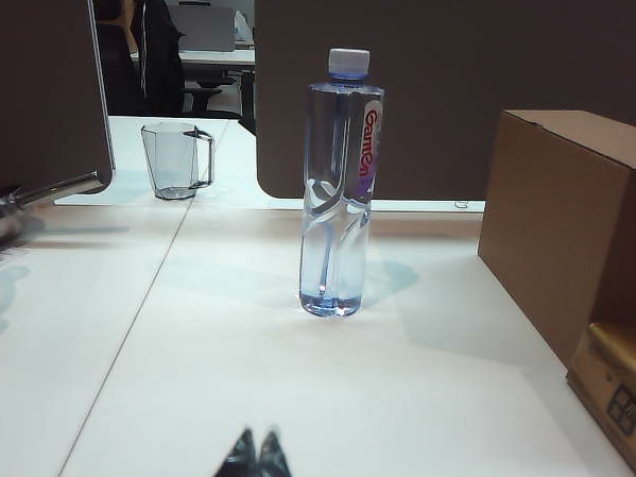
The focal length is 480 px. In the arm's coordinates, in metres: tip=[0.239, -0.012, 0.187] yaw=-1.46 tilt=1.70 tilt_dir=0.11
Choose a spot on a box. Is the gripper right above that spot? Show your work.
Box: at (559, 220)
Going straight down, the gripper lands: below the picture
Error right in the picture ≈ 0.222 m
Error up in the picture ≈ 0.318 m
Picture right, in the arm's axes = (cos(yaw), sin(yaw)) = (cos(-1.46), sin(-1.46)) = (0.111, -0.994)
Picture up, in the arm's axes = (-sin(yaw), cos(yaw)) = (0.994, 0.111)
Move = error right × picture right + error up × picture up = 0.222 × (0.111, -0.994) + 0.318 × (0.994, 0.111) = (0.341, -0.185) m
Goal = tip + move = (0.239, -0.012) + (0.341, -0.185) = (0.580, -0.197) m
Distance to move = √(0.341² + (-0.185)²) = 0.388 m
Lined up (within 0.02 m)? 0.388 ≥ 0.02, so no
